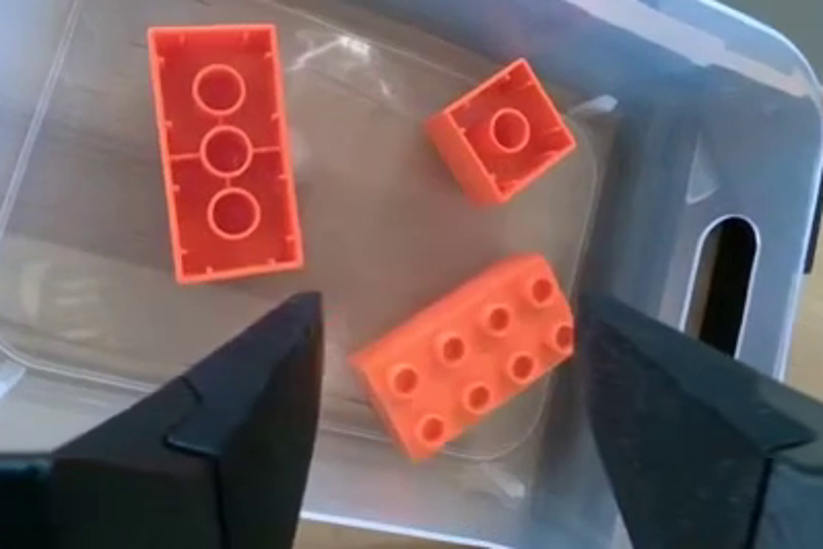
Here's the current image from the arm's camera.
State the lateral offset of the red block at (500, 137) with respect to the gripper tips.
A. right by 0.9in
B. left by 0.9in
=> A
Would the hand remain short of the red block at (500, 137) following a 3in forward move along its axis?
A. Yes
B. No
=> A
